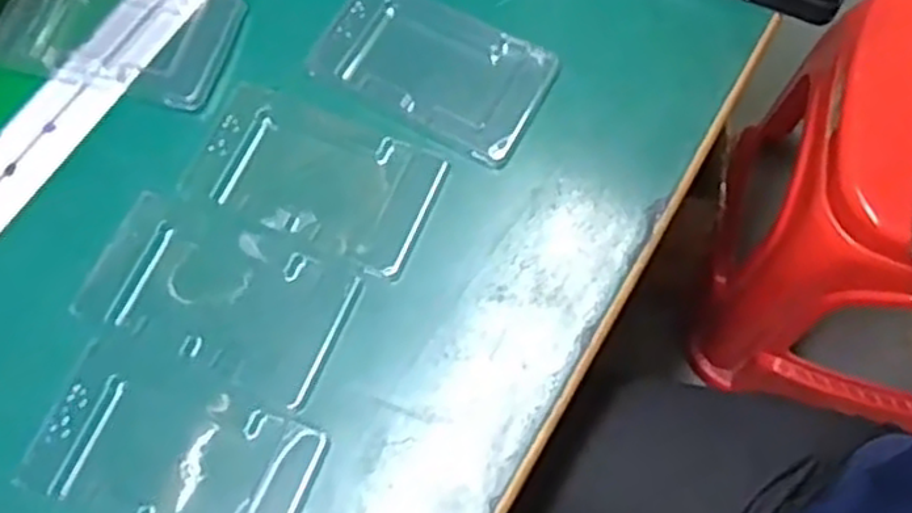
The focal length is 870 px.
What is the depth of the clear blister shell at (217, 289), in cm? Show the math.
Edge pixels: (106, 245), (331, 354)
Actual span ≈ 12.7 cm
Apparent span = √((331 - 106)² + (354 - 245)²) = 250 px
Distance = focal length · actual span / apparent span = 870 · 12.7 / 250 = 44.2 cm
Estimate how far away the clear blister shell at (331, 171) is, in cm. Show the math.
Edge pixels: (210, 132), (423, 227)
Actual span ≈ 12.5 cm
Apparent span = √((423 - 210)² + (227 - 132)²) = 233 px
Distance = focal length · actual span / apparent span = 870 · 12.5 / 233 = 46.7 cm
